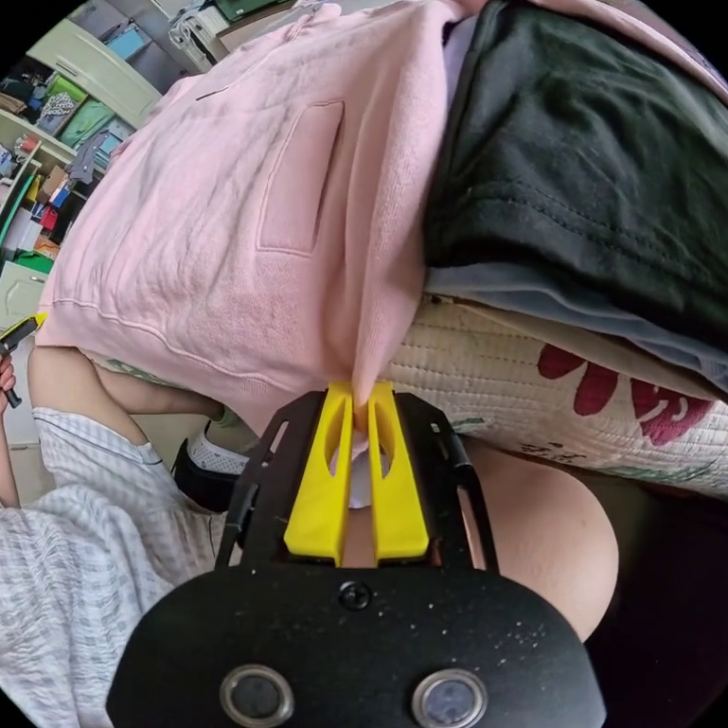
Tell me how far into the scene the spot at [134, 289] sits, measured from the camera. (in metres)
around 0.210 m

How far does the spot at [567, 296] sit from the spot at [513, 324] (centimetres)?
around 4.6 cm

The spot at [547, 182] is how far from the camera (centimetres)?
around 7.8 cm

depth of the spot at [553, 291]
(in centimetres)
around 9.9 cm

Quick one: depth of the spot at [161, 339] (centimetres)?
around 22.6 cm

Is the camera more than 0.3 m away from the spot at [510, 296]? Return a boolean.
false

